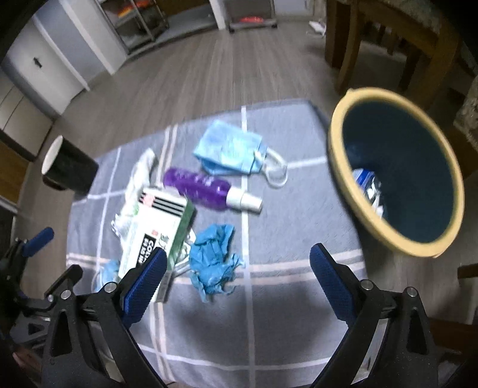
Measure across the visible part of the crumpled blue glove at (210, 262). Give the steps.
True size ≈ 5.5 cm
Edges: (189, 268), (239, 256)
Size in pixels = √((239 - 189)² + (268 - 256)²) = 51 px
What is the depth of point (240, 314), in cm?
17.1
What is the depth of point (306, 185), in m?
0.204
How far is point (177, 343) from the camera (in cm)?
16.6
